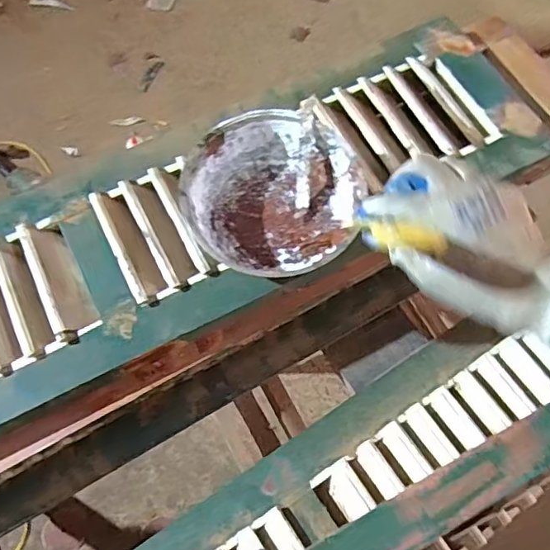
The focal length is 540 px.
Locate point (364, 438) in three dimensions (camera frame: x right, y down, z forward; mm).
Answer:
(114, 209, 677)

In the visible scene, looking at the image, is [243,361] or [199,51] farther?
[199,51]

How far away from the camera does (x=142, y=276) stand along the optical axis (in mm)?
668

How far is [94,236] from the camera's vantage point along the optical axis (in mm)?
698

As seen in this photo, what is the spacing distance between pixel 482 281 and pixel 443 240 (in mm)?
36

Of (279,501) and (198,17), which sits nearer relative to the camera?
(279,501)

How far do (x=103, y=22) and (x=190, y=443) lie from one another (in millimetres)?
1516

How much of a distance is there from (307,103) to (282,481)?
45.8 cm

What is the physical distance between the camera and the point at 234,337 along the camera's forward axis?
68.2 centimetres

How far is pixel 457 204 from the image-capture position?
1.178 ft

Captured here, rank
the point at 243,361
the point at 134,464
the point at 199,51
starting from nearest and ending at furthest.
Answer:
the point at 243,361
the point at 134,464
the point at 199,51

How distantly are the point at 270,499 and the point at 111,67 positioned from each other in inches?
65.32

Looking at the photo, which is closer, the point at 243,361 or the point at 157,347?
the point at 157,347

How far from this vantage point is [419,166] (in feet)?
1.280

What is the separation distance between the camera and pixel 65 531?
124.6 centimetres

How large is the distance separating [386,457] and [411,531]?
309mm

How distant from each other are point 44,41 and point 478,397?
1889mm

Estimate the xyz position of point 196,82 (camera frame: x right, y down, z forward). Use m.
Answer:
(-0.251, -0.617, 1.819)

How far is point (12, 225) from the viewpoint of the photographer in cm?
71.1

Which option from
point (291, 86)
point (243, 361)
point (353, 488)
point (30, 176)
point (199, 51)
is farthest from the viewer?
point (199, 51)

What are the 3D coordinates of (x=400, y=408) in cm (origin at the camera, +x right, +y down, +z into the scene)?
(16.4, 17.4, 69.4)

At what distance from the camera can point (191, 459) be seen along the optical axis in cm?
135.0

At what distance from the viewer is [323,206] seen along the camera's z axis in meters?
0.680
